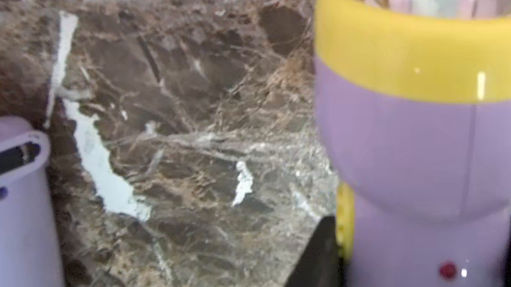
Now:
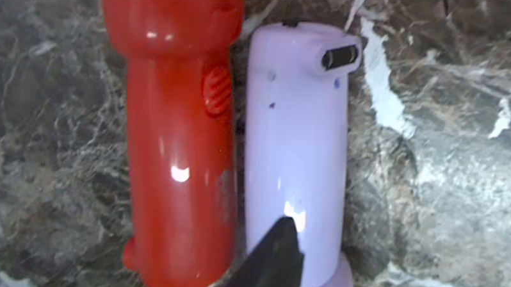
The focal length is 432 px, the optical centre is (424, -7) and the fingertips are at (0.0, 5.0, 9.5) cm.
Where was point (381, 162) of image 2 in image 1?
[121, 251]
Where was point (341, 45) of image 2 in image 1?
out of view
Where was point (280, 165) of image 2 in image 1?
out of view
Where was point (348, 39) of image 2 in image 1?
[17, 138]
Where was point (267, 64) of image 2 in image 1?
out of view
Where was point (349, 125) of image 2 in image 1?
[72, 220]
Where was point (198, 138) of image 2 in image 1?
out of view
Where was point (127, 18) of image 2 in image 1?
out of view
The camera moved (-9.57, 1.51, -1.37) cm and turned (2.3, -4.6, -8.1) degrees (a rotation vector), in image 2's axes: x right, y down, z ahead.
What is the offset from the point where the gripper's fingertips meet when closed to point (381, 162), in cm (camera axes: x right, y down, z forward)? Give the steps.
Match in image 1: (121, 251)
Lens distortion: small
Without the rotation = (121, 251) rotated by (-2.3, 4.6, 8.1) degrees = (131, 218)
Parallax in x = 131 - 381 = -250 px
Pixels from centre = 131 - 424 = -293 px
Depth = (focal length * move right - pixels from centre * move ahead) / parallax = (432 * (-9.57) - (-293) * (-1.37)) / (-250) = (-4134.24 - 401.41) / (-250) = -4535.65 / (-250) = 18.1 cm
Right of the camera: about -1.8 cm
Down from the camera: about 6.6 cm
From the fingertips = (right, down, depth) - fingertips = (-1.8, 6.6, 18.1) - (0.0, 5.0, 9.5) = (-1.8, 1.6, 8.6) cm
Is that point where the fingertips would close? no
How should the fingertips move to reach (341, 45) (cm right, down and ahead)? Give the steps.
Match in image 1: out of view, so can't triangulate
Depth: about 15.4 cm
Right of the camera: about -2.9 cm
Down from the camera: about 1.7 cm
From the fingertips = (right, down, depth) - fingertips = (-2.9, 1.7, 15.4) - (0.0, 5.0, 9.5) = (-2.9, -3.3, 5.9) cm
Is that point where the fingertips would close? no
